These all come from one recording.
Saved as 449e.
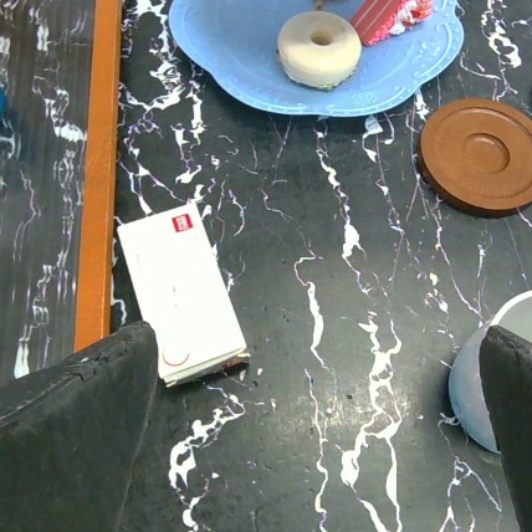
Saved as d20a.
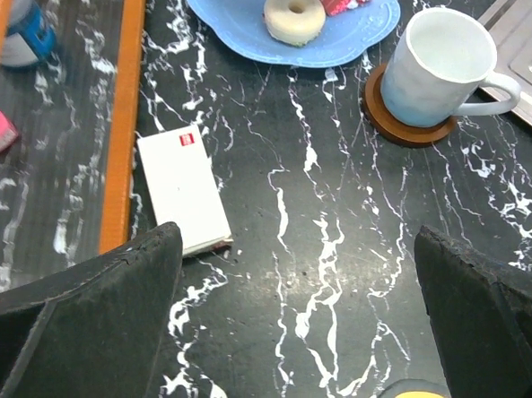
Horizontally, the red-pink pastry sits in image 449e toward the right.
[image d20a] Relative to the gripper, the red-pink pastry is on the left.
